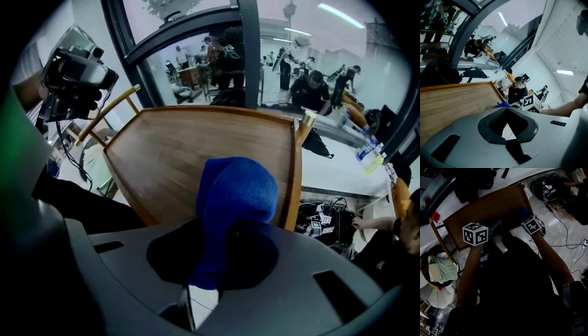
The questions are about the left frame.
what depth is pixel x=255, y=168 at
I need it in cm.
~8.9 cm
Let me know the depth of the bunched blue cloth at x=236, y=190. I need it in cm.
~8.0 cm
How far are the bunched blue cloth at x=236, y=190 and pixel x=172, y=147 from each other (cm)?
~17.9 cm
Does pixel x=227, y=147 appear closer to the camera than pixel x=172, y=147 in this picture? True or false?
True
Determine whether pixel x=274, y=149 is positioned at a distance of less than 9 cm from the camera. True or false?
False
